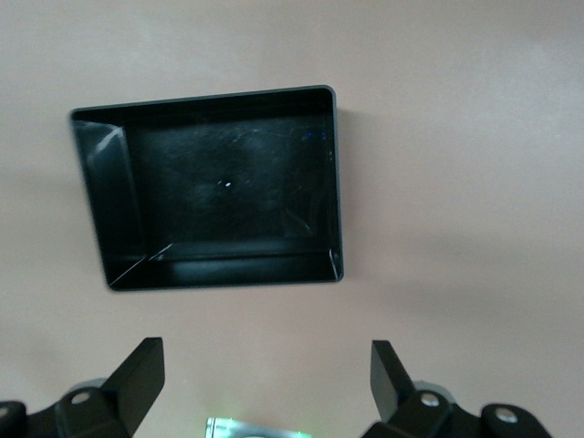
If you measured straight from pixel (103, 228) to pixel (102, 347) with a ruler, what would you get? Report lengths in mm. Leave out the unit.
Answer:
258
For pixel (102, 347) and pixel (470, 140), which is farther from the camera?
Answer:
pixel (102, 347)
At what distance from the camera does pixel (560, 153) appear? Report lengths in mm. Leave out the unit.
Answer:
488
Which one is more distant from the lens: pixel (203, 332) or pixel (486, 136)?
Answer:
pixel (203, 332)
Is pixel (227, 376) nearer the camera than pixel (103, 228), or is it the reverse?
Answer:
pixel (103, 228)
